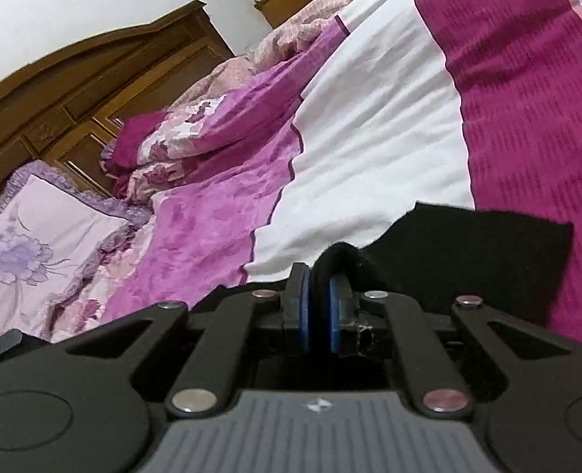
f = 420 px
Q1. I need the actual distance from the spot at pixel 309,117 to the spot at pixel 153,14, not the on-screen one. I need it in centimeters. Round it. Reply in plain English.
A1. The real-world distance between the spot at pixel 309,117 and the spot at pixel 153,14 is approximately 153cm.

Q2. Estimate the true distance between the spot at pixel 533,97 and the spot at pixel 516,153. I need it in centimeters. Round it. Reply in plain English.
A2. Between the spot at pixel 533,97 and the spot at pixel 516,153, the distance is 9cm.

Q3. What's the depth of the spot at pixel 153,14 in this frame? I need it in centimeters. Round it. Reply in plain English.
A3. From where the picture was taken, the spot at pixel 153,14 is about 176cm away.

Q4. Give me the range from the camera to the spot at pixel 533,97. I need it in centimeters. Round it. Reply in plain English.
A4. Relative to the camera, the spot at pixel 533,97 sits at a depth of 38cm.

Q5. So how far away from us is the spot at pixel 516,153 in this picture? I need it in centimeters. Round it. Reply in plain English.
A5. From the viewpoint of this photo, the spot at pixel 516,153 is 35cm away.

